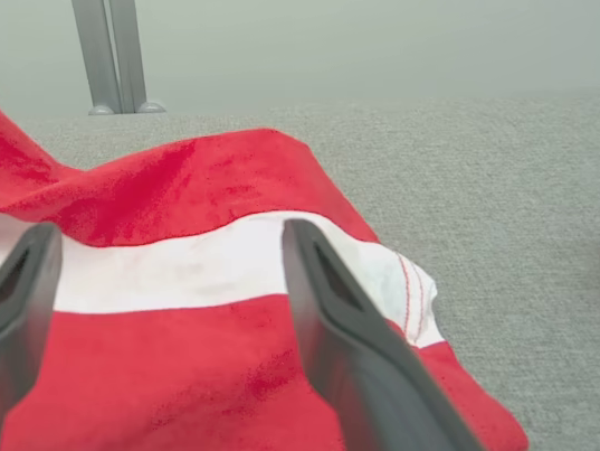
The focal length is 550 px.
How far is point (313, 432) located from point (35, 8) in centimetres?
61.9

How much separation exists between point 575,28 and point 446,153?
467mm

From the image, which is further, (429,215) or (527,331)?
(429,215)

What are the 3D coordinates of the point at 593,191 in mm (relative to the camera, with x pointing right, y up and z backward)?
(149, 18, -334)

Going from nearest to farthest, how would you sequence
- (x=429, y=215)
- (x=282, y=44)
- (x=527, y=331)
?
(x=527, y=331), (x=429, y=215), (x=282, y=44)

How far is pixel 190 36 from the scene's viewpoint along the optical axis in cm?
66.1

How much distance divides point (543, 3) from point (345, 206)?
0.530m

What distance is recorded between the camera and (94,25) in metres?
0.633

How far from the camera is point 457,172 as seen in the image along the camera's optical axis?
13.45 inches

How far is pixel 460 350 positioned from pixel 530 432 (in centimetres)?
3.6

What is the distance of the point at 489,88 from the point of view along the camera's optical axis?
0.753 m

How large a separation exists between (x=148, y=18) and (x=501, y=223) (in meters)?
0.500

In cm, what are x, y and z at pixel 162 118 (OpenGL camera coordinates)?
(-10.0, 7.9, -39.7)

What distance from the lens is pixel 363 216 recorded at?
300 mm

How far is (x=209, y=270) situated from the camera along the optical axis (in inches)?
9.67

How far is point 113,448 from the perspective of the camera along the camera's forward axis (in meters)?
0.174

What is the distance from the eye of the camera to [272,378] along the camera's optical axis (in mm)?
211

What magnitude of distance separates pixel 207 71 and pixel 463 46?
1.002 feet

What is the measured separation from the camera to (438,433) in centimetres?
7.4

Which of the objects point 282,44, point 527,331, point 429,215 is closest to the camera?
point 527,331

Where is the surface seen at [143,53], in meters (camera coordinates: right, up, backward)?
(-0.192, 0.218, -0.665)
